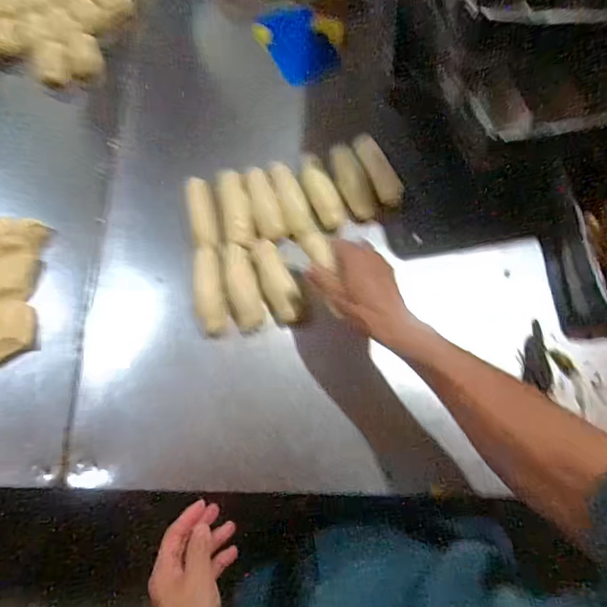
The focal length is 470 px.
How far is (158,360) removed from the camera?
1.894ft

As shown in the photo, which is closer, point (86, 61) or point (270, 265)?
point (270, 265)

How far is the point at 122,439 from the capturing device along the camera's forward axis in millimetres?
551

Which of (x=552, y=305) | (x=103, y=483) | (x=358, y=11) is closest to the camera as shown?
(x=103, y=483)

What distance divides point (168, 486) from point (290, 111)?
52.2 cm

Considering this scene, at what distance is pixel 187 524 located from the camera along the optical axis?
463mm

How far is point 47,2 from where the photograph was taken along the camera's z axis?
0.71 m

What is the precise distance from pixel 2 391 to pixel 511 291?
640 millimetres

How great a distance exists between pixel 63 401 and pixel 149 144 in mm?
375

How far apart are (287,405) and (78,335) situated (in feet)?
0.92

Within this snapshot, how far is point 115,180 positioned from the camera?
26.46 inches

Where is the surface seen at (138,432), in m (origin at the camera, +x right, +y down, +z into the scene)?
(-0.196, 0.152, 0.554)

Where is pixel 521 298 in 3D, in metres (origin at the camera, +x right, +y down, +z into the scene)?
(0.275, -0.007, 0.589)

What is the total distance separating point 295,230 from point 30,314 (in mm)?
345

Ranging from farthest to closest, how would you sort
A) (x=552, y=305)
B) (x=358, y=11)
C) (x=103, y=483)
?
(x=358, y=11)
(x=552, y=305)
(x=103, y=483)

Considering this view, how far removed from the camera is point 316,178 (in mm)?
614

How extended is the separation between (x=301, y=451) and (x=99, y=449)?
23.6 cm

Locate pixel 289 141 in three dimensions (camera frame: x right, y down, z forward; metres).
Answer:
(-0.020, -0.229, 0.663)

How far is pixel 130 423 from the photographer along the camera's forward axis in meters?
0.56

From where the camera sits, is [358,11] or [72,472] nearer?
[72,472]

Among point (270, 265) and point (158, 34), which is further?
point (158, 34)

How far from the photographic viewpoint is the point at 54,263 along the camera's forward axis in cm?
61.1

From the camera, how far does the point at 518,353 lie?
573mm
